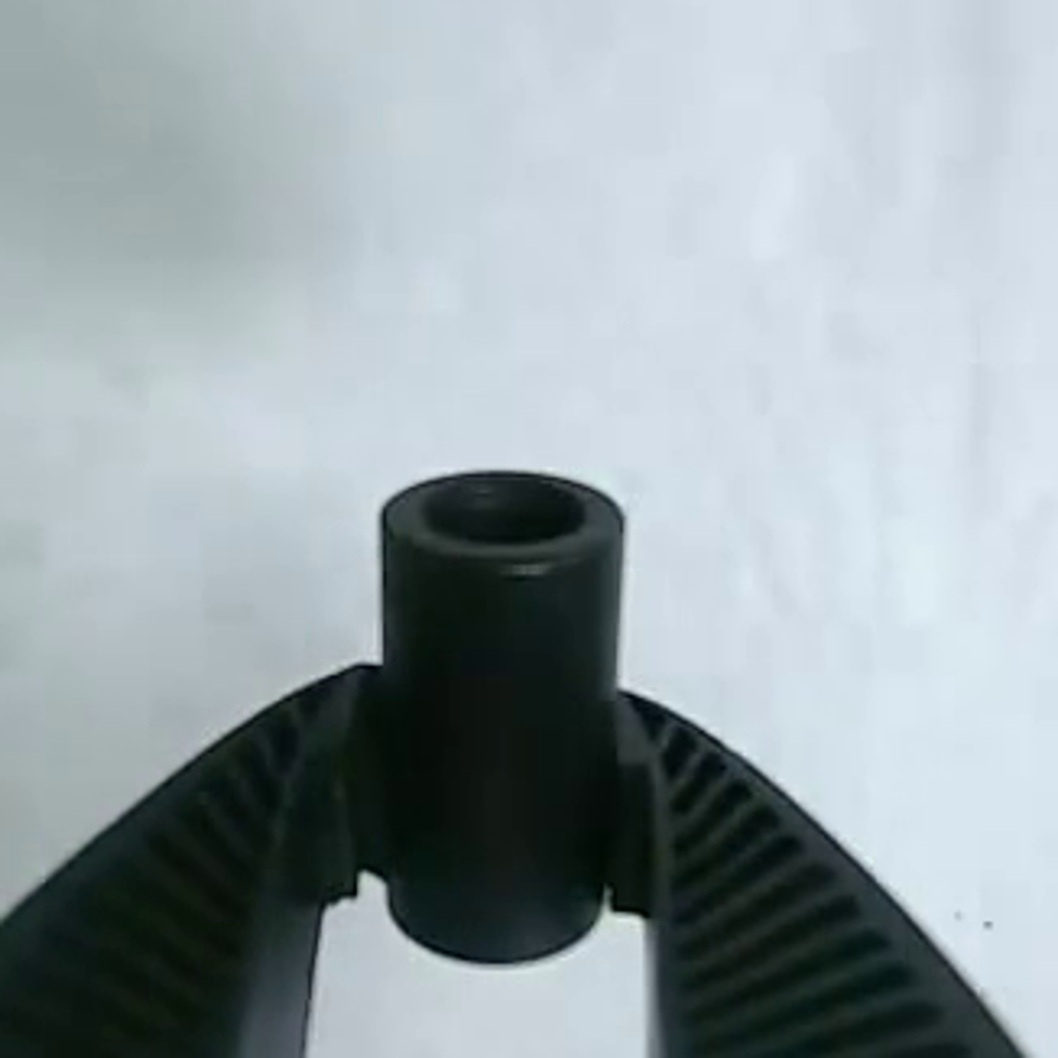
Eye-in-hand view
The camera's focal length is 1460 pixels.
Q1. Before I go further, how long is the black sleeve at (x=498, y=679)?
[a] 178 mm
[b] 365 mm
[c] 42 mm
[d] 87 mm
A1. [c]

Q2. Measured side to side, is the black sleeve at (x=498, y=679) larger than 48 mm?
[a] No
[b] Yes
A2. [a]

